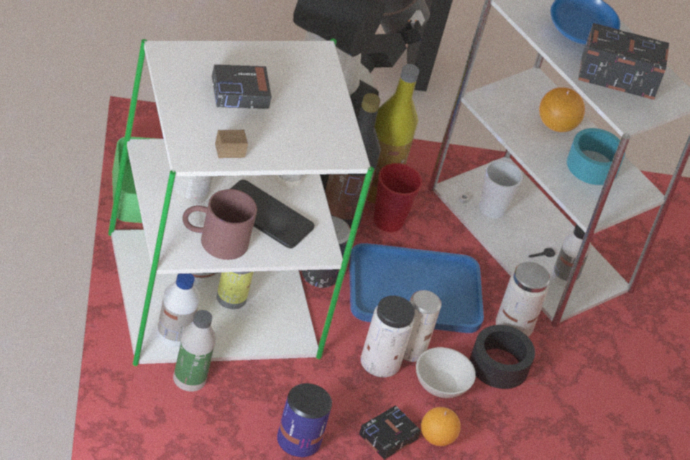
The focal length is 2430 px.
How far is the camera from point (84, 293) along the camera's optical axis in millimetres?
5154

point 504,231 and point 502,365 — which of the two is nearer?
point 502,365

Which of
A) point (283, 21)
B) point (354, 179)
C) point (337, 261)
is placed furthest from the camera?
point (283, 21)

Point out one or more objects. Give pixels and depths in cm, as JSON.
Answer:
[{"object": "bottle", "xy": [569, 256], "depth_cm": 430.4}, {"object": "box", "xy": [624, 61], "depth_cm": 399.3}]

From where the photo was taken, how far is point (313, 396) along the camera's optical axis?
3935 millimetres

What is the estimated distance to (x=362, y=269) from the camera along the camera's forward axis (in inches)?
169.29

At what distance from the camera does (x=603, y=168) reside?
164.73 inches

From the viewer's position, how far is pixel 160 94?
384.3 centimetres

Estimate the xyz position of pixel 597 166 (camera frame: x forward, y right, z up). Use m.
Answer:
(4.181, 0.435, 0.110)

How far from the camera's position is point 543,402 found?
4167 mm

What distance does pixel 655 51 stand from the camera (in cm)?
401.0

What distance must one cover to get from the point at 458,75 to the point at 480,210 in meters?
1.448

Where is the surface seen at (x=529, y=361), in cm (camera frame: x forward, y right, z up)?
(416.2, 31.6, -22.5)

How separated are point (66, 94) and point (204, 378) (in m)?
1.677

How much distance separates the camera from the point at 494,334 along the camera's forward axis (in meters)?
4.200

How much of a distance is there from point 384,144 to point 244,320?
0.425 m

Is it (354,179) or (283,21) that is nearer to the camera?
(354,179)

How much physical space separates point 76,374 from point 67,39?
1018mm
